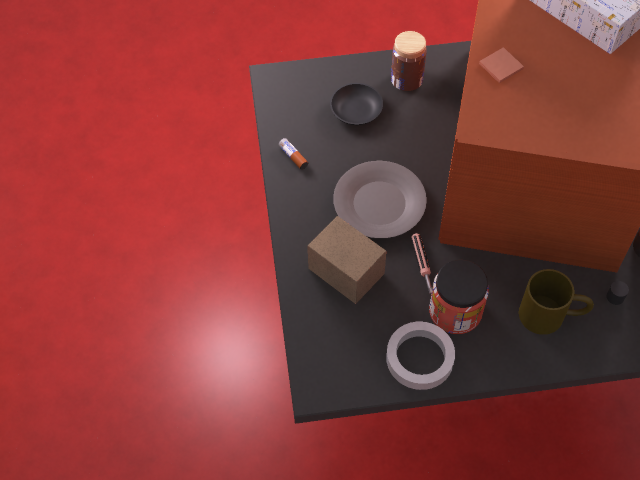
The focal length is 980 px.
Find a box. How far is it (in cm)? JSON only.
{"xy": [346, 259], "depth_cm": 154.8}
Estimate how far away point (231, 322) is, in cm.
226.4
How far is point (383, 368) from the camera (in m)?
1.533
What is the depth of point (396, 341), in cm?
153.0
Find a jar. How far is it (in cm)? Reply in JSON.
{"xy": [408, 61], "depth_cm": 174.5}
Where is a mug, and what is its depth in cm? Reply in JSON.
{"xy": [549, 295], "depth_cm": 158.2}
